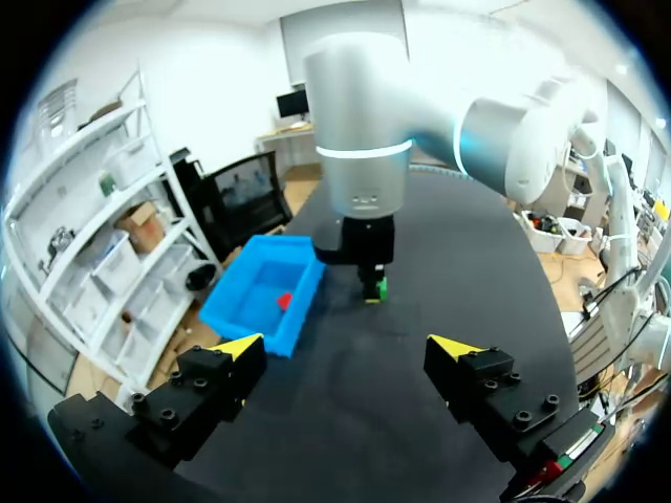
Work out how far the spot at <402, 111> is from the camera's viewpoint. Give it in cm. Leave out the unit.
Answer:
16.0
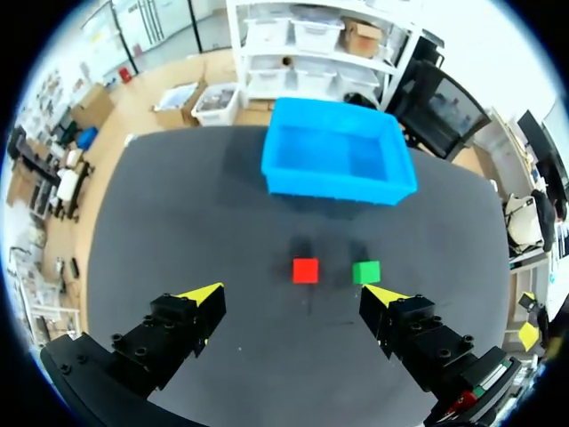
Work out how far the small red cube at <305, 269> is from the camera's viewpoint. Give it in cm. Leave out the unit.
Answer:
23.2
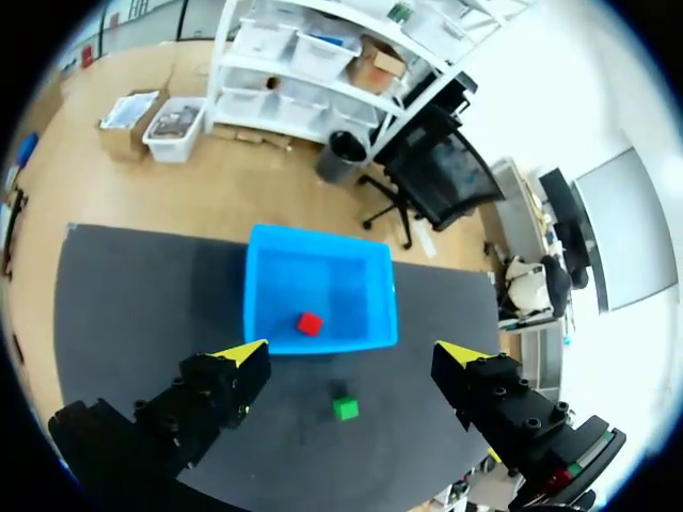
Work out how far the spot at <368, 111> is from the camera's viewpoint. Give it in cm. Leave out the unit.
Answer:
123.7
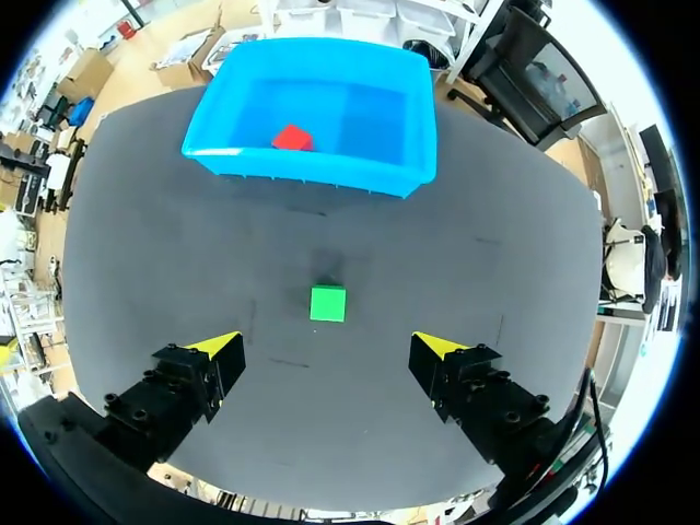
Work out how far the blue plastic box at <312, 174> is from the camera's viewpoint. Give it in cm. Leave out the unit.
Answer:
20.4
